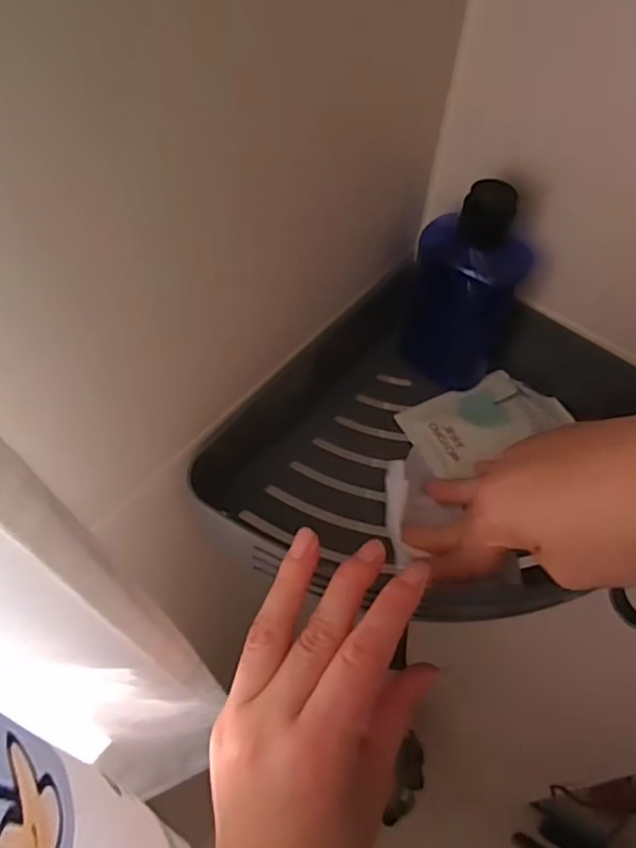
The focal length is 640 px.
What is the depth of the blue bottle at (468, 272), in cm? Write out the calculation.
Opposite edges: (508, 183), (427, 378)
Real size ≈ 12.3 cm
Apparent size = √((508 − 427)² + (378 − 183)²) = 211 px
Depth = focal length × real size / apparent size = 640 × 12.3 / 211 = 37.3 cm
